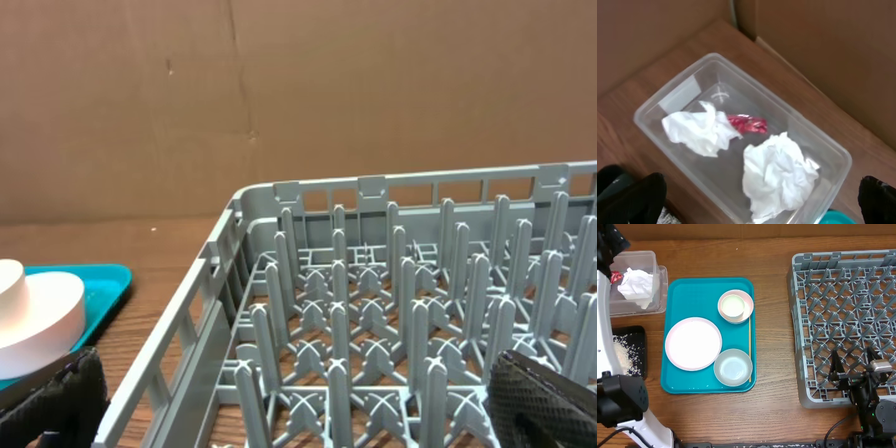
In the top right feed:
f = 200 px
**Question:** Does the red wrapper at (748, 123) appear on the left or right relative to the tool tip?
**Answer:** Left

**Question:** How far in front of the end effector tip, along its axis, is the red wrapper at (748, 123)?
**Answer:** 28.4 cm

